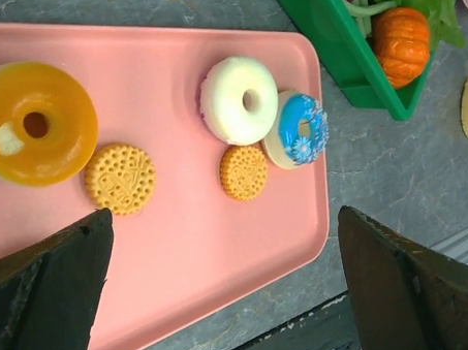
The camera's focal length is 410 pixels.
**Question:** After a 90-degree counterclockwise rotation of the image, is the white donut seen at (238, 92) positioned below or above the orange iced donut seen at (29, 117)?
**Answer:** above

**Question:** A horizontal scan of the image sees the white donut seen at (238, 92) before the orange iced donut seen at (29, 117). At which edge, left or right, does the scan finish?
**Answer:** left

